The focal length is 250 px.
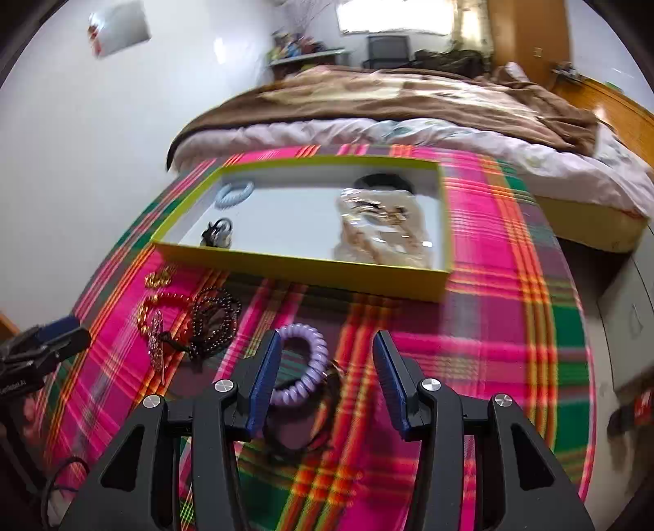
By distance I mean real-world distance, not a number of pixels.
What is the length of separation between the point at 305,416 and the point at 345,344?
0.051 m

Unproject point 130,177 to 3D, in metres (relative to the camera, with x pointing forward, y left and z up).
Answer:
(1.024, 1.098, 0.546)

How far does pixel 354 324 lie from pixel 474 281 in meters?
0.098

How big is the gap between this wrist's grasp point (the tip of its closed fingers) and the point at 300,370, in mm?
35

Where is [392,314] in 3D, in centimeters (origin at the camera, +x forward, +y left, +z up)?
(16.3, -4.5, -2.7)

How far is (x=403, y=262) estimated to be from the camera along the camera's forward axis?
14.8cm

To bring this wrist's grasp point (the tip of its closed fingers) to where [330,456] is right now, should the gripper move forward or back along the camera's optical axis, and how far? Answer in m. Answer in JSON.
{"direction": "back", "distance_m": 0.018}

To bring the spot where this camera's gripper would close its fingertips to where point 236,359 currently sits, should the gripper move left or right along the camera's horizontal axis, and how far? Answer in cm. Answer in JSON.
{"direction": "left", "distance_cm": 6.2}

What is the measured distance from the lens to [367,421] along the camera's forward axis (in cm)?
12.1

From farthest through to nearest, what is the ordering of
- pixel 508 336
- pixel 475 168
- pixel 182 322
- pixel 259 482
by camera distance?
pixel 475 168 > pixel 182 322 > pixel 508 336 > pixel 259 482

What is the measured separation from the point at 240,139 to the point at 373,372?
737 mm

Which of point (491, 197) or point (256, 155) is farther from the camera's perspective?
point (256, 155)

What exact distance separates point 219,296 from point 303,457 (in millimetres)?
140

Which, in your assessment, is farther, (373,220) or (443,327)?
(373,220)

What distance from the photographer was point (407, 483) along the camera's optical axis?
0.306 feet

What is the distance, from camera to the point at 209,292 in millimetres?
202

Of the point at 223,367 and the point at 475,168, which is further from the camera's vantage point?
the point at 475,168

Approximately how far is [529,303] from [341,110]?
70.9cm

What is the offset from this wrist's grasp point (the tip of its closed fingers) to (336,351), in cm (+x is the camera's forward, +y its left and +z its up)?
(2.4, -0.6, -1.2)

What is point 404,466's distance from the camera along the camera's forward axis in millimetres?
100

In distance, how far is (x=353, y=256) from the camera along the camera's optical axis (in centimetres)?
19.6

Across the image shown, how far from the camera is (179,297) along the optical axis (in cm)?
19.7

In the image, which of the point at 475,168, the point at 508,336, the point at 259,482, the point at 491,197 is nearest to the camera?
the point at 259,482

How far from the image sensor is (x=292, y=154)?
358 millimetres

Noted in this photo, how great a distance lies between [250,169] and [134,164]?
1322mm

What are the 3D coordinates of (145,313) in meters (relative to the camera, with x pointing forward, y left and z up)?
(0.195, 0.173, -0.038)

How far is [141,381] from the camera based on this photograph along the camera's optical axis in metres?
0.152
